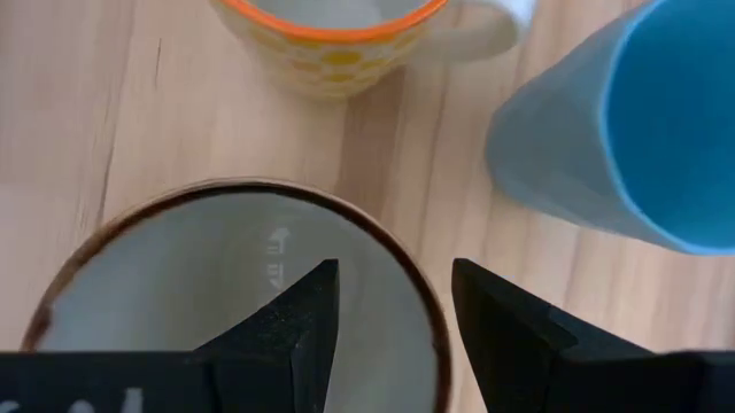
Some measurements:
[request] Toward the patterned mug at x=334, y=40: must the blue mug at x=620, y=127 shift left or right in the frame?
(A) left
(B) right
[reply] (A) left
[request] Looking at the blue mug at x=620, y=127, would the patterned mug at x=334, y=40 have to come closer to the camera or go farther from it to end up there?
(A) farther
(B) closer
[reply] (A) farther
